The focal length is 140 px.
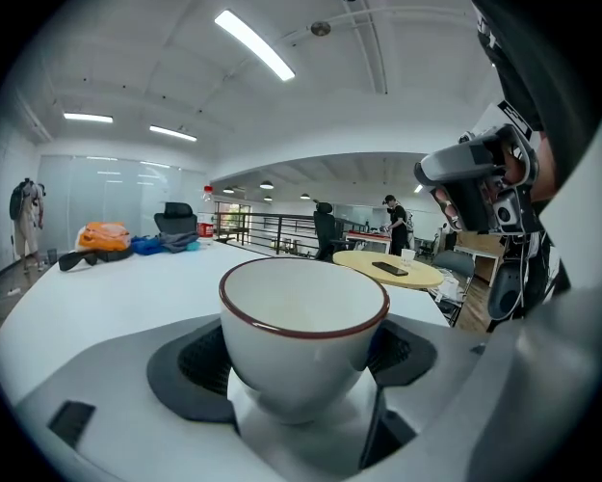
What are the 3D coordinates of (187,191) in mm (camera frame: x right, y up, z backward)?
(-3744, 1643, -3948)

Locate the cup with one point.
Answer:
[304, 320]

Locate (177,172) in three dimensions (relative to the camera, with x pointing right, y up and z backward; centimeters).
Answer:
(-391.0, 219.5, -354.3)

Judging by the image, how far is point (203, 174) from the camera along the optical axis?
4.35 m

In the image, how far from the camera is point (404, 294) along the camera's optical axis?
0.26 meters

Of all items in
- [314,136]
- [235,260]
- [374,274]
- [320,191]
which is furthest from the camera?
[320,191]

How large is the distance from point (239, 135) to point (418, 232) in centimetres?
710.8

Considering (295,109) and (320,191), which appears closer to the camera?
(295,109)

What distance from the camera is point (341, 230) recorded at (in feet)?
8.36

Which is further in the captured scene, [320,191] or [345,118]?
[320,191]

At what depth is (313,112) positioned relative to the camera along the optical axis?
249.8 centimetres

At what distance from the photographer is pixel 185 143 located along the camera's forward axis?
11.459 feet

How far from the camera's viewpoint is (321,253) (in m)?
1.65

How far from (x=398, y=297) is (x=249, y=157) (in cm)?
437.9

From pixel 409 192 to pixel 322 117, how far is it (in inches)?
171.99

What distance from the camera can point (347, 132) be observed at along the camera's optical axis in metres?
2.25

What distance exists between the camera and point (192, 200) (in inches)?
163.33

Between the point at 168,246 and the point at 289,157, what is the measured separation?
3.18 m
